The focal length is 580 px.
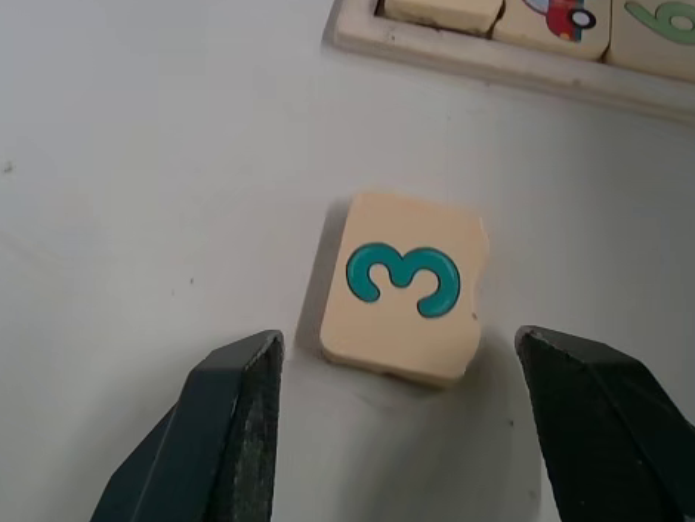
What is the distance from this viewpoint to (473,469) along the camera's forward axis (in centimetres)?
9.6

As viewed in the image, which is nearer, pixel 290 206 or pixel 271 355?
pixel 271 355

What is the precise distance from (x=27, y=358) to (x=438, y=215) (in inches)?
3.11

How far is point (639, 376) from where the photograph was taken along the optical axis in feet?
0.237

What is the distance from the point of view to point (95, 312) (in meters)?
0.105

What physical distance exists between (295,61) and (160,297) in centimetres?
6.5

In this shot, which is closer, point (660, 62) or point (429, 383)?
point (429, 383)

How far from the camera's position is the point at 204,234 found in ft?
0.372

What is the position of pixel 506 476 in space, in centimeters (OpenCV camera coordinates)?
(2.7, 3.6, 9.5)

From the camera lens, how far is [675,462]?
0.060 m

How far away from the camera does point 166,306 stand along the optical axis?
10.6 centimetres

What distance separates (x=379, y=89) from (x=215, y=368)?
0.084 metres

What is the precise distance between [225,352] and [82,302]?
0.037 meters

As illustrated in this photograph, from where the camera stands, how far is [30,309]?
10.4 cm

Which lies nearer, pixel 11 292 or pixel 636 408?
pixel 636 408

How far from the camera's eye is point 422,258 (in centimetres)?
11.1

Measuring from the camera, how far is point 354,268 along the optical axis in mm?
109

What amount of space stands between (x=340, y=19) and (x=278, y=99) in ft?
0.093

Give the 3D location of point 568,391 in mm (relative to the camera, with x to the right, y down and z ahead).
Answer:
(30, 18, 79)

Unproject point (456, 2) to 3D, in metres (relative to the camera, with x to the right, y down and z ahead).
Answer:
(0.026, -0.062, 0.141)

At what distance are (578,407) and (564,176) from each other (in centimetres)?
6.6

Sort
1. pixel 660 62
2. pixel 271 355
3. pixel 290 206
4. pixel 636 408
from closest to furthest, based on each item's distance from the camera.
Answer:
pixel 636 408 < pixel 271 355 < pixel 290 206 < pixel 660 62

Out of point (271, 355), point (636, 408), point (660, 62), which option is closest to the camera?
point (636, 408)
